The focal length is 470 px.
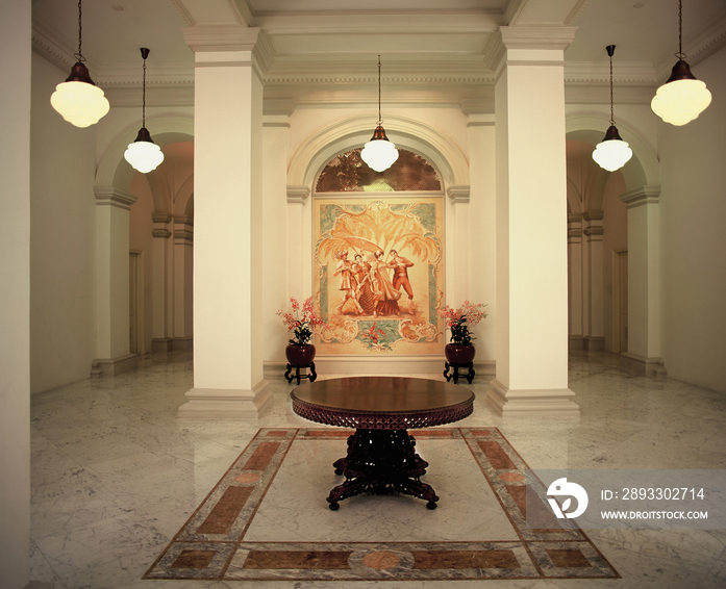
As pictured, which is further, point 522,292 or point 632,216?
point 632,216

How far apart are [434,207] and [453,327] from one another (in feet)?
8.25

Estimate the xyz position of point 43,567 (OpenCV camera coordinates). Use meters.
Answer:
(-1.81, 1.55, 2.68)

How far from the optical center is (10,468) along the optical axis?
1.96m

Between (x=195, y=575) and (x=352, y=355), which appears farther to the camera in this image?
(x=352, y=355)

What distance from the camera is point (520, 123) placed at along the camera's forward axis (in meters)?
5.90

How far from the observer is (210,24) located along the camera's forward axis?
5840mm

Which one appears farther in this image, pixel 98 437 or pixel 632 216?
pixel 632 216

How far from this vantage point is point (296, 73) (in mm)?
8250

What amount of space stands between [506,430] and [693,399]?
350 centimetres

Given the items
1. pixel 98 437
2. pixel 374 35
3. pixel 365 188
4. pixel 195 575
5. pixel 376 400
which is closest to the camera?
pixel 195 575

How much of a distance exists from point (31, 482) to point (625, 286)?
12.1 meters

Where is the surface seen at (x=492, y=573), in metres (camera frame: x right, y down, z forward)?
(0.71, 1.54, 2.61)

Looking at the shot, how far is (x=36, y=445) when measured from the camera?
490 centimetres

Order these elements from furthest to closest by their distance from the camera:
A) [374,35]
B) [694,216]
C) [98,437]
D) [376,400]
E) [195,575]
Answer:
1. [694,216]
2. [374,35]
3. [98,437]
4. [376,400]
5. [195,575]

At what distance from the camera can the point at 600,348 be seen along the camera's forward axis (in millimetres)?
12289

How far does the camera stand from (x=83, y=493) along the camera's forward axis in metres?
3.71

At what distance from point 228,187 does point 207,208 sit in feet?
1.20

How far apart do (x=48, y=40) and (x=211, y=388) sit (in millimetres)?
5966

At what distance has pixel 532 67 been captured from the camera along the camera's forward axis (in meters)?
5.93

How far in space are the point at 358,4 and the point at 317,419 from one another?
5.29 m

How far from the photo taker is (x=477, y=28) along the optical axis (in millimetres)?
6098

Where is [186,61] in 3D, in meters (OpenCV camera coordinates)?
(-3.01, -3.98, 8.08)
